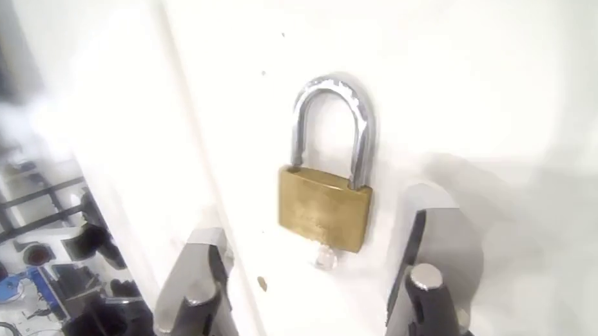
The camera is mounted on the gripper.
Q: Figure out the length of the brass padlock. (Unit: inches)
A: 2.9 inches
